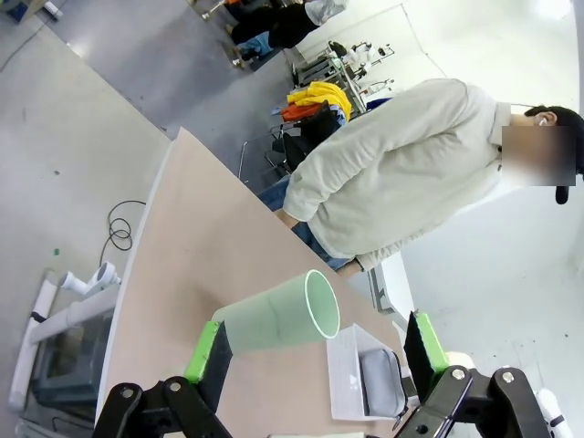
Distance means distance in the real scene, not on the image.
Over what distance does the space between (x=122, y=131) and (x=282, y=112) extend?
1509 mm

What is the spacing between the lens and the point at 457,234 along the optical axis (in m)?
3.163

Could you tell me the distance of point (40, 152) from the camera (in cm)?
103.5

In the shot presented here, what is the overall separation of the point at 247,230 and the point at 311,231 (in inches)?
14.02

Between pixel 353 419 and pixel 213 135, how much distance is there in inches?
84.91

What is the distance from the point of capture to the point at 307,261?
788 mm

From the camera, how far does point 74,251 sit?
107.6 centimetres

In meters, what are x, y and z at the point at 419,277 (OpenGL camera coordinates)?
(1.383, -0.485, -3.586)

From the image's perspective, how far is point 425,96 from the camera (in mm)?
656

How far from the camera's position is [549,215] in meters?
2.556

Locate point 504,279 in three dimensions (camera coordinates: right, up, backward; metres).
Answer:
(2.336, -0.502, -3.230)

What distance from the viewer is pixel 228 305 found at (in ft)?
1.594

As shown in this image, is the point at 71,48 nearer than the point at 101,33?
Yes

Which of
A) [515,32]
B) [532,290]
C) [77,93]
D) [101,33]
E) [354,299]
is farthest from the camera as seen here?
[515,32]

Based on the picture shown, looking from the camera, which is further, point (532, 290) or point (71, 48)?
point (532, 290)

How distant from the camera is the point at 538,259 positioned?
2.975m

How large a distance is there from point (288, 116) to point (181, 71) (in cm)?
95.1

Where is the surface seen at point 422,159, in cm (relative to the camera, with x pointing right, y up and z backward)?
(29.6, 18.2, -73.2)

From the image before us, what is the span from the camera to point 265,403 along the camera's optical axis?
1.537 ft

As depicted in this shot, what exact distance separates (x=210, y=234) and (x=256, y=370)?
0.227 meters

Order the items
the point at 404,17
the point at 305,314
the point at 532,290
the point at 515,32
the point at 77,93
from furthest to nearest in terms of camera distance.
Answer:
the point at 404,17 → the point at 515,32 → the point at 532,290 → the point at 77,93 → the point at 305,314

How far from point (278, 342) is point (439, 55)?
594.1cm

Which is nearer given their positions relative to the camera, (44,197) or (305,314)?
(305,314)
